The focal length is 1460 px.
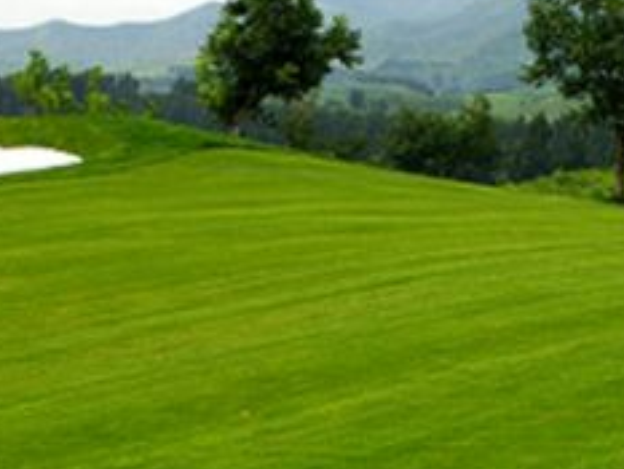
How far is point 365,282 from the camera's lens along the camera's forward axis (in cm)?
2714

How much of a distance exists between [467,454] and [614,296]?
370 inches

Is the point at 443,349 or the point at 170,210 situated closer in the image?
the point at 443,349

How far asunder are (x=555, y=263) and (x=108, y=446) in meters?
13.7

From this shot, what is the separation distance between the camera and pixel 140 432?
17533 millimetres

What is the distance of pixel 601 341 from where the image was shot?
817 inches

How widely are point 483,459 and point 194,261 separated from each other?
637 inches

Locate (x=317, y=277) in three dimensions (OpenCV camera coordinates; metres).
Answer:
(0.11, 0.83, 28.13)

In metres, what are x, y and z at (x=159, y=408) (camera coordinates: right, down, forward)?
(-1.92, 2.20, 18.59)

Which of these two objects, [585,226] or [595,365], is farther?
[585,226]

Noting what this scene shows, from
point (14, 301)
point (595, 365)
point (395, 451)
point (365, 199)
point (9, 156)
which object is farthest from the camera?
point (9, 156)

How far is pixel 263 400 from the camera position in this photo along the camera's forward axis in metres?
18.6

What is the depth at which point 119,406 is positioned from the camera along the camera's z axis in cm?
1888

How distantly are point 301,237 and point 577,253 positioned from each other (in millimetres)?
6960

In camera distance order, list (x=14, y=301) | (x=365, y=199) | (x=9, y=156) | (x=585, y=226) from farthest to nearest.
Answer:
(x=9, y=156), (x=365, y=199), (x=585, y=226), (x=14, y=301)

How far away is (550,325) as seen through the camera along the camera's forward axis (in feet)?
72.5

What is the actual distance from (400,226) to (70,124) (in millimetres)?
28393

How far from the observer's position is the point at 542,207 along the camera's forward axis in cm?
4360

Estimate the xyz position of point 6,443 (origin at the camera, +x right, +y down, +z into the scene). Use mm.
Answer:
(-3580, 2460, 17436)

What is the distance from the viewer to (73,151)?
57.9 m

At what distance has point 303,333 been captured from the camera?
22578 mm

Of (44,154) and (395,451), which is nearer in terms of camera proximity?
(395,451)

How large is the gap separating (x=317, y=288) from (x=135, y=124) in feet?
118
